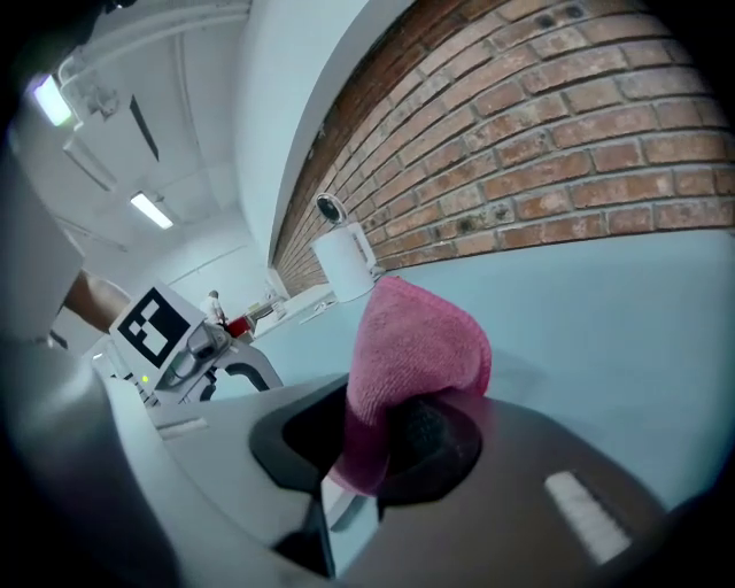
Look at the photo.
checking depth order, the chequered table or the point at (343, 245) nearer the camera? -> No chequered table visible
